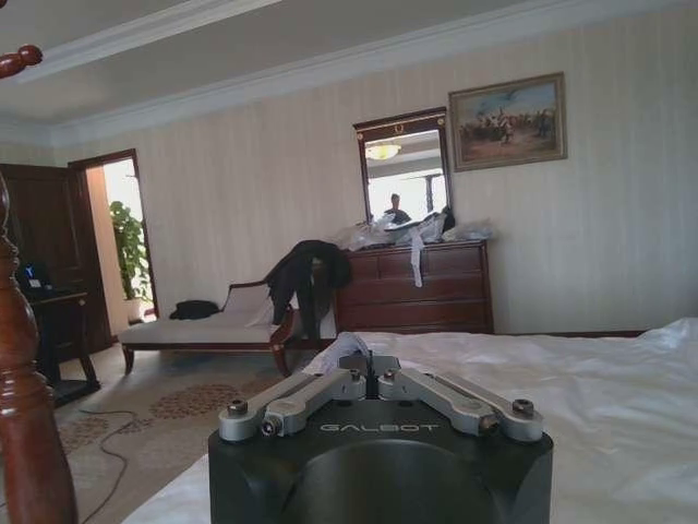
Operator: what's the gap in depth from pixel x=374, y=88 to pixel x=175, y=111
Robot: 2.1 feet farther.
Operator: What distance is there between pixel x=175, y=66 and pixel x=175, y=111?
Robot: approx 2.6 feet
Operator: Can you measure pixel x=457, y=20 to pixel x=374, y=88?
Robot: roughly 2.6 feet
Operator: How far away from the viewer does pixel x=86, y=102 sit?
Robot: Close to 13.1 feet.
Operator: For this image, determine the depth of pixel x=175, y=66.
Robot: Close to 11.3 feet.
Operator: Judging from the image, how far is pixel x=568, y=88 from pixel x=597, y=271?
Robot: I get 4.4 feet.
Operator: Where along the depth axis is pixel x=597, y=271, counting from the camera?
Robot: Close to 10.3 feet.
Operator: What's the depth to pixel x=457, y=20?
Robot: It's about 10.5 feet away.
